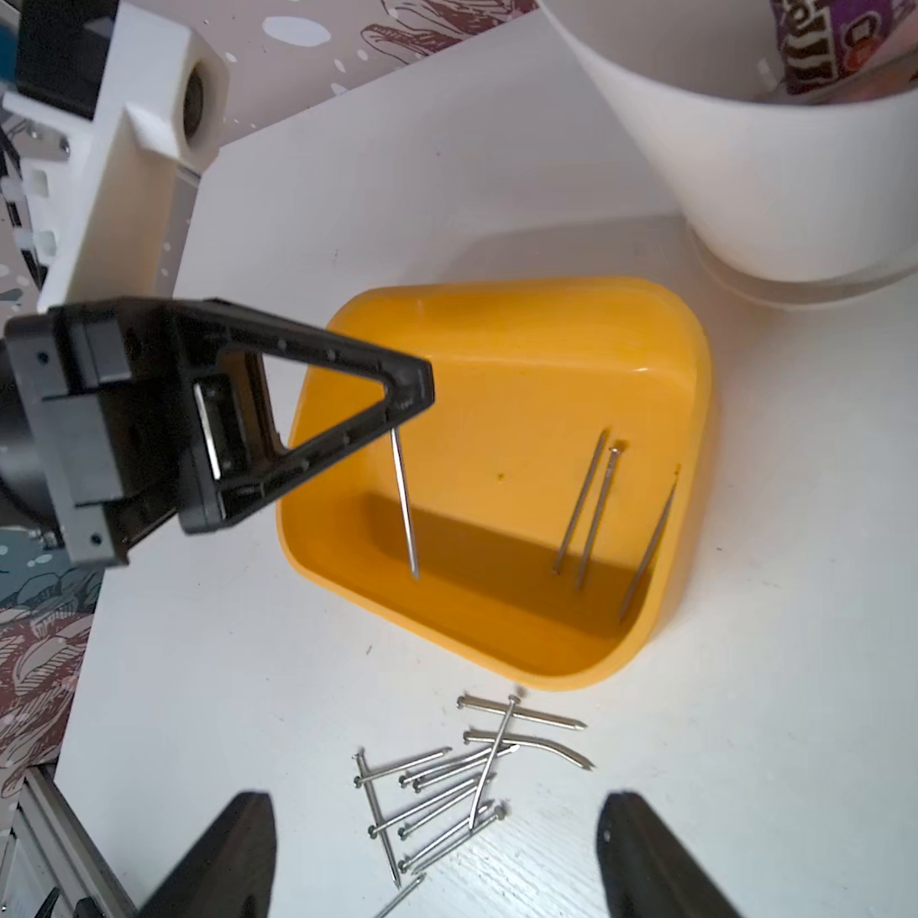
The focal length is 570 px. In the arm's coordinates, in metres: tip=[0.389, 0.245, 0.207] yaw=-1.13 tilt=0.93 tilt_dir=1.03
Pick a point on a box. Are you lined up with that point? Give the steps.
Box: pixel (508, 488)
Spot straight below the gripper: (707, 728)
Error right in the image ≈ -0.092 m
Error up in the image ≈ 0.116 m
Image right, in the arm's axes = (cos(yaw), sin(yaw)) = (cos(-1.13), sin(-1.13)) = (0.427, -0.904)
Image up, in the arm's axes = (-sin(yaw), cos(yaw)) = (0.904, 0.427)
Move = error right × image right + error up × image up = -0.092 × (0.427, -0.904) + 0.116 × (0.904, 0.427) = (0.066, 0.133) m
Goal = tip + move = (0.389, 0.245) + (0.066, 0.133) = (0.455, 0.378) m
Length of the move = √(0.066² + 0.133²) = 0.148 m
Lined up (within 0.02 m)? 0.148 ≥ 0.02, so no
